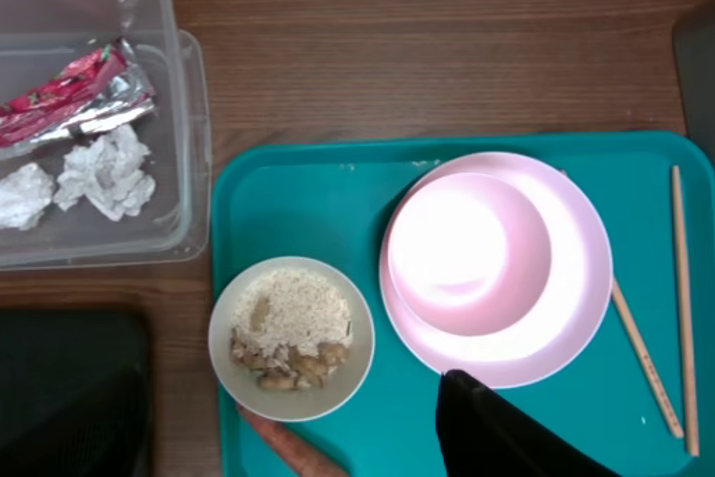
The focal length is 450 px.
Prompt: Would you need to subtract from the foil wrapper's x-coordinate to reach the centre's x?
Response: No

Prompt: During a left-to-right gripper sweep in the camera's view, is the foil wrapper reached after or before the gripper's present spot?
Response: Before

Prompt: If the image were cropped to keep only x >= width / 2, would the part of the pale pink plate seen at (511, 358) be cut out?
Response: No

